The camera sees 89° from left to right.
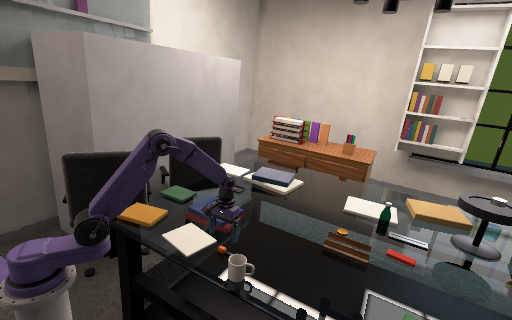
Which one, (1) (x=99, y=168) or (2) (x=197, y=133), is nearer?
(1) (x=99, y=168)

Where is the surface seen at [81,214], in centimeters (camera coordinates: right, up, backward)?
(-47.0, -14.7, -70.4)

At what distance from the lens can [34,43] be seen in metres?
1.98

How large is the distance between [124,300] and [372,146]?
4.00 metres

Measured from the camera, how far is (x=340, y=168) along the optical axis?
2.91 metres

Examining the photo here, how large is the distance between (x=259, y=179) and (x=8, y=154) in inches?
80.55

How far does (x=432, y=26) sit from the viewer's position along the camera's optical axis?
3416mm

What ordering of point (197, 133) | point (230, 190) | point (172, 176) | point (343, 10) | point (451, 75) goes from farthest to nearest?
1. point (343, 10)
2. point (451, 75)
3. point (197, 133)
4. point (172, 176)
5. point (230, 190)

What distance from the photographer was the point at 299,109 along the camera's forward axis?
4.78 metres

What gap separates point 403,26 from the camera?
374.6 centimetres

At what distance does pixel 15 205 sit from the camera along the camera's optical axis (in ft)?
7.34

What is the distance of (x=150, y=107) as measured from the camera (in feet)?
7.30

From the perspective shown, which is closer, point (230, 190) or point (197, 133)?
point (230, 190)

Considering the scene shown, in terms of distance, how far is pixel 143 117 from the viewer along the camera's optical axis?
218.7cm

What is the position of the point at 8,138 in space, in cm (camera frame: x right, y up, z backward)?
(-198.6, 17.3, -209.6)

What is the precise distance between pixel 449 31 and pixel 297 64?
216.0 cm

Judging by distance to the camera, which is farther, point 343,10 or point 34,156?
point 343,10

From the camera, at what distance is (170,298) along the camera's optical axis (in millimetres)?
1400

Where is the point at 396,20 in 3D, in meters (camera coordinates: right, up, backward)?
(2.029, 2.014, -3.771)

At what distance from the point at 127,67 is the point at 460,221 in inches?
100.18

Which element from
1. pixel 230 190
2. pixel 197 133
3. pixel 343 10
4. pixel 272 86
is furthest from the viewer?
pixel 272 86

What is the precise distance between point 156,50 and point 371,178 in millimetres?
3786

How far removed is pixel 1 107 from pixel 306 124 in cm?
293.9
